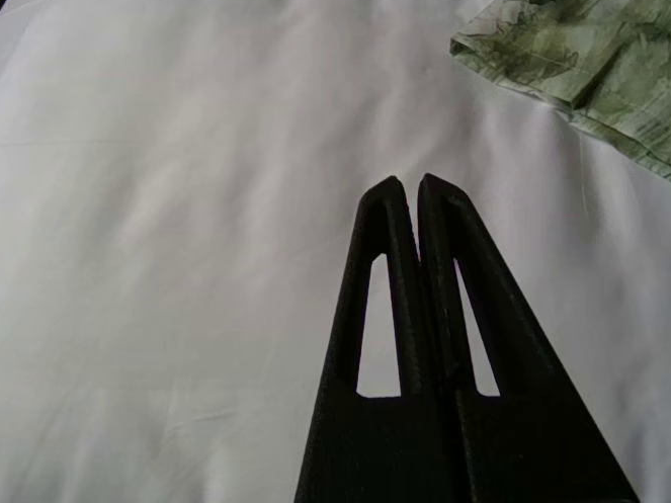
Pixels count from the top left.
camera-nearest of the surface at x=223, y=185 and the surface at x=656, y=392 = surface at x=656, y=392
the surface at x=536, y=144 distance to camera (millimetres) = 381
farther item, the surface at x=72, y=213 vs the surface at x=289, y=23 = surface at x=289, y=23
